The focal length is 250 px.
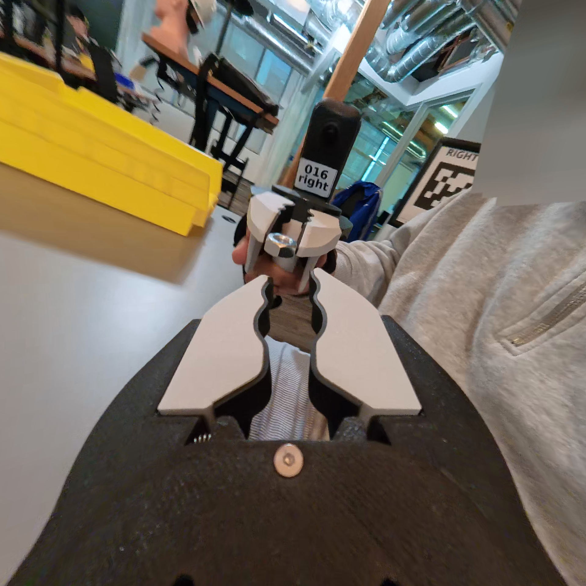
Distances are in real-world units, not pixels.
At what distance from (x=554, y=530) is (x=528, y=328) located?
13.3cm

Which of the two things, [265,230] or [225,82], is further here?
[225,82]

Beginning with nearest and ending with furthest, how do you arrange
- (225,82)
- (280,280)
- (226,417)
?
1. (226,417)
2. (280,280)
3. (225,82)

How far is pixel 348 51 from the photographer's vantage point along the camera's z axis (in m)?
2.28

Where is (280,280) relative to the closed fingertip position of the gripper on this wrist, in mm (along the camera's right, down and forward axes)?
(-11, -3, 101)

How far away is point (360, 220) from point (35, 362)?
7.356 feet

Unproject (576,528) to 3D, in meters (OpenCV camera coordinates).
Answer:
(0.163, 0.135, 0.141)

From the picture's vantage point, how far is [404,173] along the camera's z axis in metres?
4.42

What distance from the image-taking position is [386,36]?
3061 mm

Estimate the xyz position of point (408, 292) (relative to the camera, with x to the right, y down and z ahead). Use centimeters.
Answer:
(15.0, -0.1, 31.9)

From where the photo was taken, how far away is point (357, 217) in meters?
2.13

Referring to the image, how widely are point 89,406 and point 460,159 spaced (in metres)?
1.03

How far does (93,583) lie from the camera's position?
3.7cm

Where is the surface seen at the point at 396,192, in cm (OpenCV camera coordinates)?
(189.3, -185.3, 451.7)

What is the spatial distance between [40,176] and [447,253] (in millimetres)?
518

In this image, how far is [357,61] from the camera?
2.32 m

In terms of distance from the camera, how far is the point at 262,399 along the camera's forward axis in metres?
0.07

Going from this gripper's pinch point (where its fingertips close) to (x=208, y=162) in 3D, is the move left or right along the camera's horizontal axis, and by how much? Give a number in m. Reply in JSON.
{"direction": "left", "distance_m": 0.166}

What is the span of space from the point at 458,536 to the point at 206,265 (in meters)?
0.34

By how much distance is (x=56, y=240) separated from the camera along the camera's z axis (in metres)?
0.23

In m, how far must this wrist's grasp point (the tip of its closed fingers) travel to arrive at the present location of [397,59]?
4.57

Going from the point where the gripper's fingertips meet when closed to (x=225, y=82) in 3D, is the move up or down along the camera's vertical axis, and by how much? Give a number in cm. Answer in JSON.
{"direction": "up", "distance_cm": 117.7}

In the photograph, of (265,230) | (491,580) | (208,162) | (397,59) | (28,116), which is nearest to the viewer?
(491,580)

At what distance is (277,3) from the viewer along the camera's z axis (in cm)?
369.5

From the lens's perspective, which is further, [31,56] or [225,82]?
[31,56]

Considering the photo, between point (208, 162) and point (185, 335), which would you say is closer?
point (185, 335)

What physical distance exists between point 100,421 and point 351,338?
7.4cm
